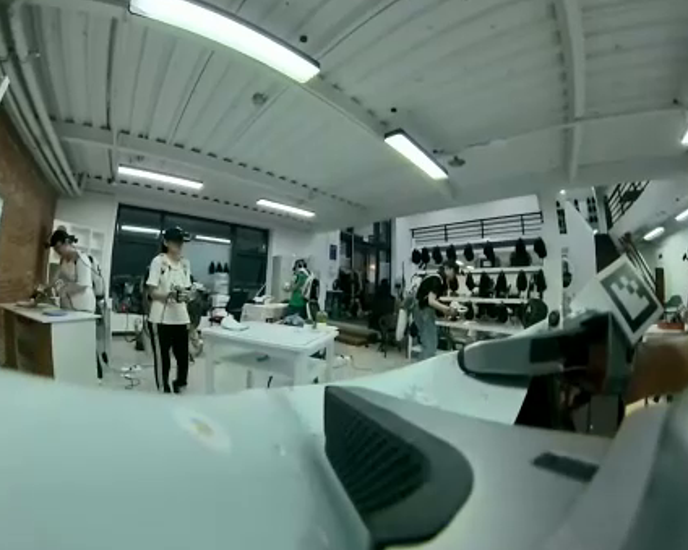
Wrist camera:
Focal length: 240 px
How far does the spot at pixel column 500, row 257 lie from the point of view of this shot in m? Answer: Roughly 3.36 metres
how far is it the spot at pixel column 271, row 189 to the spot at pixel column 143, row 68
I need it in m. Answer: Roughly 2.50 metres
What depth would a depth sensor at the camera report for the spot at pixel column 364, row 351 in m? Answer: Roughly 4.32 metres
